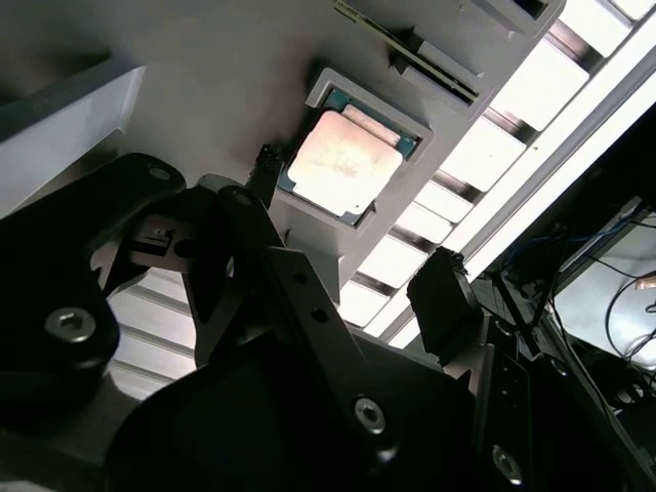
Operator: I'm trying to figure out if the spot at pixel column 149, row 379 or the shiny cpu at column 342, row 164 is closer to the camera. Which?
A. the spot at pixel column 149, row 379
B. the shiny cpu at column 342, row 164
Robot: B. the shiny cpu at column 342, row 164
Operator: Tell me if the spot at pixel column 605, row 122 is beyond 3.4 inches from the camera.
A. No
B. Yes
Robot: B. Yes
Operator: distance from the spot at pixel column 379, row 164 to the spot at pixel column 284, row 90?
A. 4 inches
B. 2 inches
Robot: B. 2 inches
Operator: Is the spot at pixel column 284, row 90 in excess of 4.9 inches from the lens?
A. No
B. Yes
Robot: B. Yes
